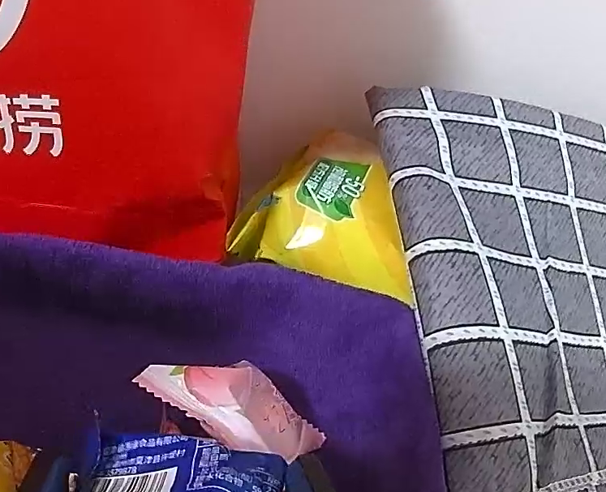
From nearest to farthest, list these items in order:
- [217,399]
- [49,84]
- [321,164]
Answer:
[217,399], [49,84], [321,164]

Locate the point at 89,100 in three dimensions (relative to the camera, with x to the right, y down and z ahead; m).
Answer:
(-0.072, -0.054, 0.162)

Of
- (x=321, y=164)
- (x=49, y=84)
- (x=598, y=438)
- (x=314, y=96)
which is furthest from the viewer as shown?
(x=314, y=96)

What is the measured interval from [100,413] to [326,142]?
181mm

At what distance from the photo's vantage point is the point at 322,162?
24.8cm

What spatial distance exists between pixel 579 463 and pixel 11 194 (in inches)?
10.36

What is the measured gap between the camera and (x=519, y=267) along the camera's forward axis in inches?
8.78

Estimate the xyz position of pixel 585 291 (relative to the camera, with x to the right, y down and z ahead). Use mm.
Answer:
(151, 16, 234)

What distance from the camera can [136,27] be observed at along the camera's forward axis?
147 millimetres

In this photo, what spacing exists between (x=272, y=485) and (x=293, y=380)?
91mm

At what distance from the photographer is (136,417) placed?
175mm

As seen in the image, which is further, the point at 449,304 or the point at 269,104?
the point at 269,104

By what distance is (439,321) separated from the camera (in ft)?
0.635

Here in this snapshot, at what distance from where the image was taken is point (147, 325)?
7.89 inches

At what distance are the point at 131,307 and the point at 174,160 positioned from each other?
0.065 metres

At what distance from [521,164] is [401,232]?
8.9 centimetres

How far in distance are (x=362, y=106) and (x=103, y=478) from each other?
252 millimetres

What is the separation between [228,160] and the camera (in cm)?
19.3

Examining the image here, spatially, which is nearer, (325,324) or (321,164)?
(325,324)

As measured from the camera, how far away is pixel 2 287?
192mm

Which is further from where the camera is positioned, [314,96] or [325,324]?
[314,96]

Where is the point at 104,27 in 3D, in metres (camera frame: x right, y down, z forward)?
(-0.060, -0.075, 0.145)

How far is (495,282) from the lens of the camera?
0.681 feet
